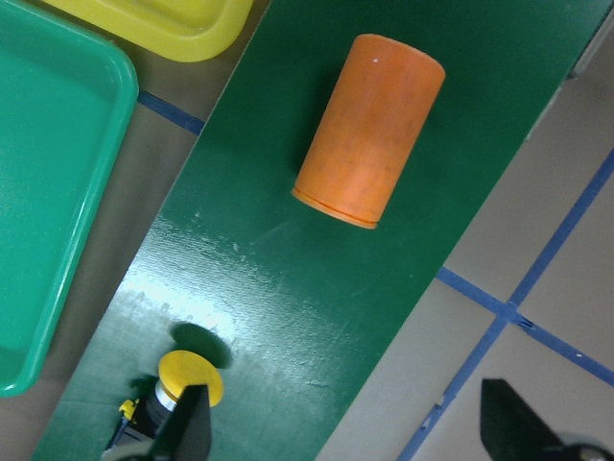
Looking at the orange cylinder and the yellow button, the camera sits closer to the orange cylinder.
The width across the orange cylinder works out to 46 millimetres.
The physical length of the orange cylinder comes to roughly 82 millimetres.
